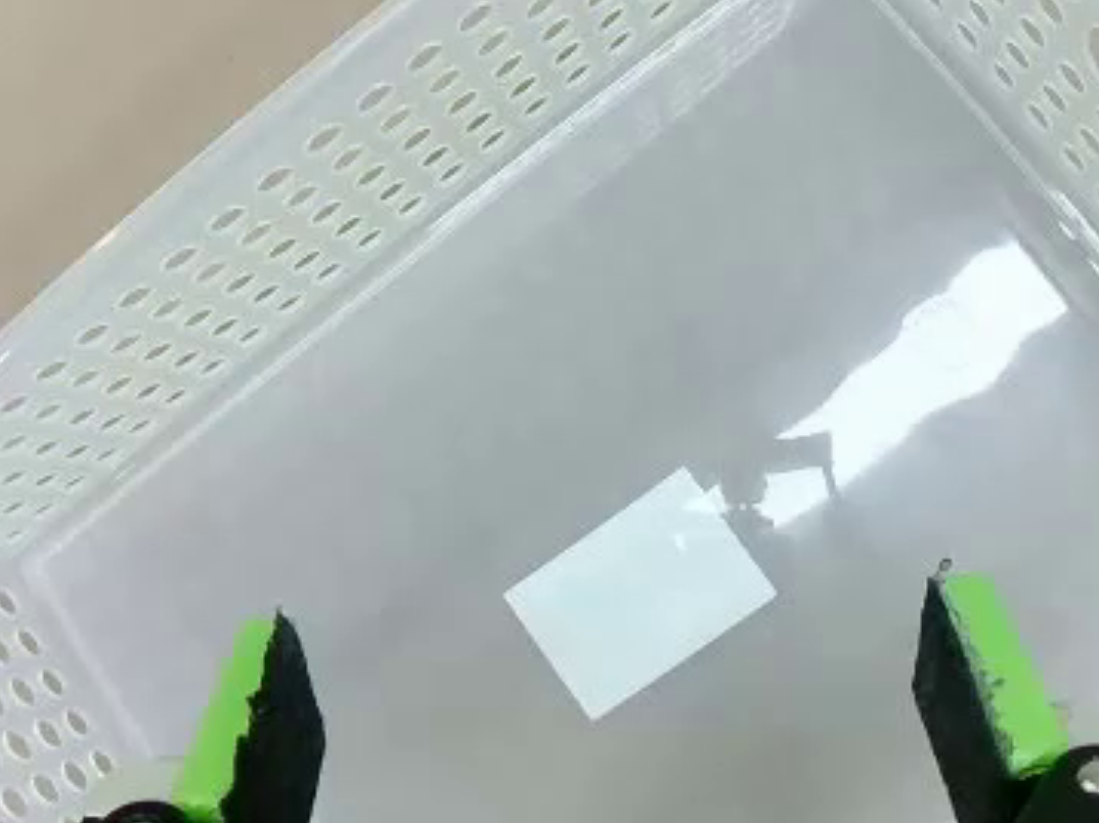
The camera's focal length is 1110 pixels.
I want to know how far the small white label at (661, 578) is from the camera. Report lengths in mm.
240 mm
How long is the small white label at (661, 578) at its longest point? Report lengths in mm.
51 mm
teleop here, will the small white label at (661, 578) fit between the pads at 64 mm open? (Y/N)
Y
